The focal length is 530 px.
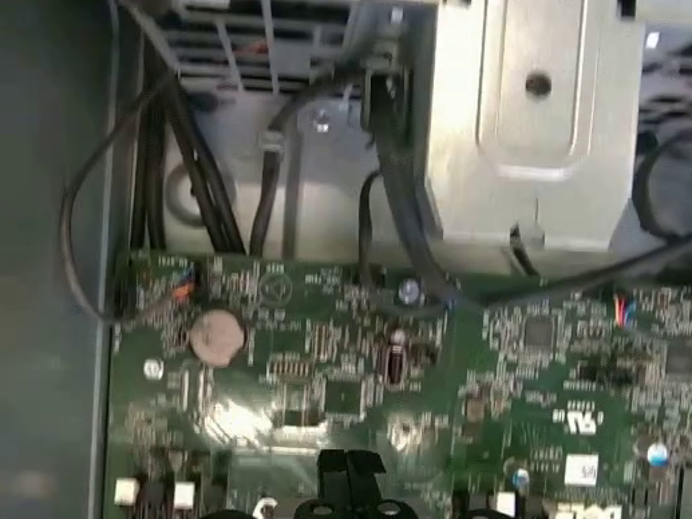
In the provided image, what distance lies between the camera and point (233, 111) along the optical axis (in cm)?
21.6

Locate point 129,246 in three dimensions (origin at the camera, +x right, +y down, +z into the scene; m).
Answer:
(-0.085, -0.005, 0.203)

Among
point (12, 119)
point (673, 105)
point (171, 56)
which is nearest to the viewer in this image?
point (12, 119)

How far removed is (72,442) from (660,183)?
251 millimetres

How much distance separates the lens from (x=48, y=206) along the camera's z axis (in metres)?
0.145

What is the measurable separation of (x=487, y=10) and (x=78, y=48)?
0.119m

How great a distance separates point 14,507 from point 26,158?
93 mm

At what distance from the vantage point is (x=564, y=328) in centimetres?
21.3

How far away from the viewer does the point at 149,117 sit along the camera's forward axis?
8.24 inches

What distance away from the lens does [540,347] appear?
0.212 meters

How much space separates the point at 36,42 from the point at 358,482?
0.138 m

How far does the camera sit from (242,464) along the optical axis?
0.662ft

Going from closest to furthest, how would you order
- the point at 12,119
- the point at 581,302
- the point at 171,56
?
1. the point at 12,119
2. the point at 171,56
3. the point at 581,302

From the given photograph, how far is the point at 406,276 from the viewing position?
8.10 inches

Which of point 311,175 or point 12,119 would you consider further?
point 311,175

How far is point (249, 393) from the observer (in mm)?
202

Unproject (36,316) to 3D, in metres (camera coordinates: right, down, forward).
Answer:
(-0.086, 0.016, 0.141)

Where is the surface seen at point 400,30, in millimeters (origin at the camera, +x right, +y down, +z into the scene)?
(14, -59, 138)

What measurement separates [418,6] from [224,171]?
11.4 centimetres

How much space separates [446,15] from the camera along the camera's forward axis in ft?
0.401

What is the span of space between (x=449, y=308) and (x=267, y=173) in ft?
0.296

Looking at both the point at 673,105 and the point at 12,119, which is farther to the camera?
the point at 673,105

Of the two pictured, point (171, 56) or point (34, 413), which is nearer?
point (34, 413)
